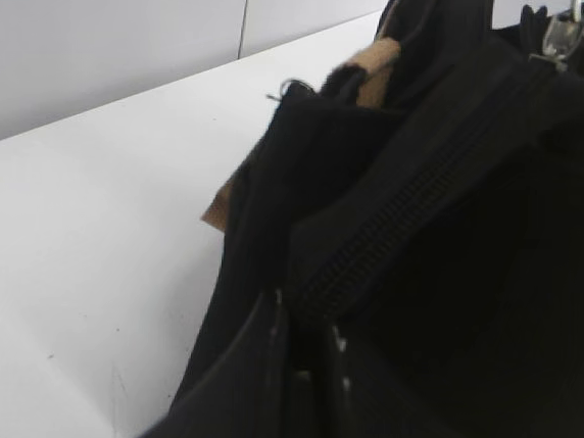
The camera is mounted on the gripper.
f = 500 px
lens-to-pixel (49, 295) distance ... 0.308 m.
depth at pixel (145, 418) ... 0.276 m.
point-to-point distance pixel (193, 284)–pixel (145, 418) ... 0.091 m.
spatial distance pixel (44, 34) to pixel (49, 295) ... 0.221 m.
front-most of pixel (159, 378), pixel (44, 34) ... Pixel (159, 378).
Euclidean pixel (159, 378)–pixel (302, 38) ... 0.508 m.
range to pixel (193, 284) ... 0.341 m.
pixel (302, 38) distance from lens ... 0.664 m.
